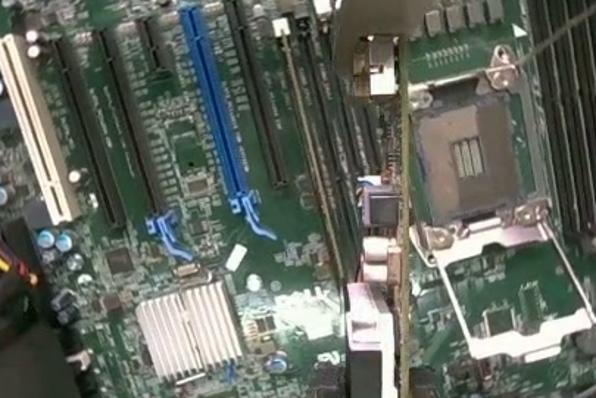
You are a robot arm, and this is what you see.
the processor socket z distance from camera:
29.7 centimeters
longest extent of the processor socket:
6.9 centimeters
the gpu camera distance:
13.6 centimeters
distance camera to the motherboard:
28.8 centimeters
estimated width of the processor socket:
4.9 centimeters
